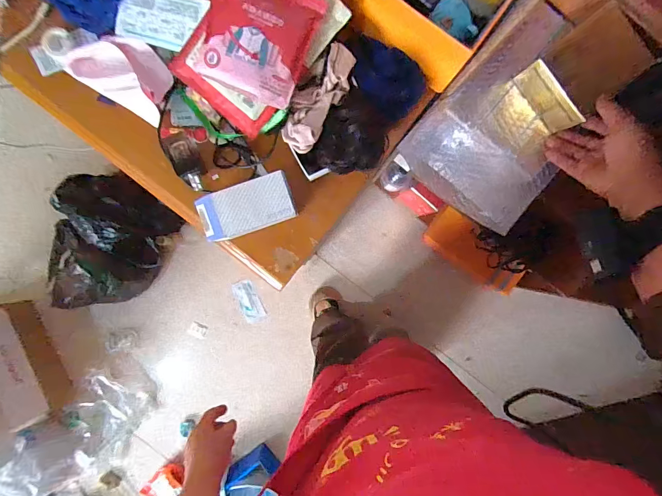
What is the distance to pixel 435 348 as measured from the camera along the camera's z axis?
119.5 centimetres

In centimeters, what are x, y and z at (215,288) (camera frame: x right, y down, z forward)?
(-36.7, 12.9, 115.3)

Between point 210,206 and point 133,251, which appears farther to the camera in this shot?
point 133,251

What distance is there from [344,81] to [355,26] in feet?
0.258

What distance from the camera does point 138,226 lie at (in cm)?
103.2

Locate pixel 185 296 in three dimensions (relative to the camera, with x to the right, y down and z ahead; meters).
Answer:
(-0.460, 0.153, 1.150)

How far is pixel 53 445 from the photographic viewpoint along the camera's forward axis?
110.7cm

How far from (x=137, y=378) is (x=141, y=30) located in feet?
3.390

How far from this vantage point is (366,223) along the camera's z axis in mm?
1182

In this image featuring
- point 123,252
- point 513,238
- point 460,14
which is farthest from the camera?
point 123,252

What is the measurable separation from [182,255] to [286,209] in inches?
29.72

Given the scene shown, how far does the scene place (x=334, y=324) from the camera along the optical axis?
45.43 inches

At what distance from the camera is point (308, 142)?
1.465ft

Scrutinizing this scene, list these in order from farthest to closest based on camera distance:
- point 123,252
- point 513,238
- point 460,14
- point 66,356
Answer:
point 66,356 → point 123,252 → point 513,238 → point 460,14

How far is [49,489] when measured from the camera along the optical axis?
1.112 metres

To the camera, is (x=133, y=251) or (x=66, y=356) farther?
(x=66, y=356)

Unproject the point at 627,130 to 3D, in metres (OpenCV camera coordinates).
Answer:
(0.310, -0.123, 0.381)

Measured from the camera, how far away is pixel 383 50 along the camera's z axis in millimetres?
481

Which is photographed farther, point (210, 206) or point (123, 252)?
point (123, 252)

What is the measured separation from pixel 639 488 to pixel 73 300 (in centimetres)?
116.7

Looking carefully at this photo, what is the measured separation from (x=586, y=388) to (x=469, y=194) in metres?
1.086

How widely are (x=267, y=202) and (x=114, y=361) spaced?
954 millimetres

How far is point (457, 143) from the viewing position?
494mm
